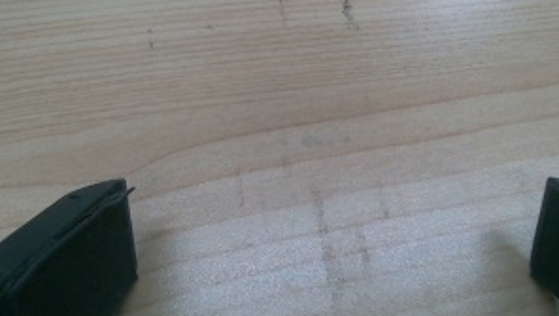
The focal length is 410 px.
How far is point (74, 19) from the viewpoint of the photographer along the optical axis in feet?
0.460

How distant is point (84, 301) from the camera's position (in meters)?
0.069

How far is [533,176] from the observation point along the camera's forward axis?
11.1cm

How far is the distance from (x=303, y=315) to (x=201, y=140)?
2.18 inches

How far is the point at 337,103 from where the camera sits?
0.123 metres

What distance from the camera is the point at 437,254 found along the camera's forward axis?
4.03 inches

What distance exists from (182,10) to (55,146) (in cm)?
6.0

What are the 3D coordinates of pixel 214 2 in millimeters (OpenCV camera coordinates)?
(-22, -53, 142)

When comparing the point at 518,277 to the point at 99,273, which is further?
the point at 518,277

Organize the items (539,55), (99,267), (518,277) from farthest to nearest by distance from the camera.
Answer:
(539,55)
(518,277)
(99,267)

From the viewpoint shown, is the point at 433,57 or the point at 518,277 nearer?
the point at 518,277

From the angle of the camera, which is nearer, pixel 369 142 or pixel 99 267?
pixel 99 267

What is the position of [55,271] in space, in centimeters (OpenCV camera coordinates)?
(-3.4, 1.7, 6.2)

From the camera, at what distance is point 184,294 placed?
10.0 cm

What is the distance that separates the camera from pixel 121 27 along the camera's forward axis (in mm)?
138

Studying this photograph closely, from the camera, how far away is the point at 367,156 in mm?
115

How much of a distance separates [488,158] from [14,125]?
138 mm

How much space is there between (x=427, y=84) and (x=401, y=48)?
15mm

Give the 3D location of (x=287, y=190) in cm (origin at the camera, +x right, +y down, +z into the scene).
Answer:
(0.2, 0.9, 11.1)

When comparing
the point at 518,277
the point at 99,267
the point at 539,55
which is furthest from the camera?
the point at 539,55

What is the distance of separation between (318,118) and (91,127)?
67 mm

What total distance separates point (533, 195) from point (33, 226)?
0.117 m

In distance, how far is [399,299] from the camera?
3.85 inches
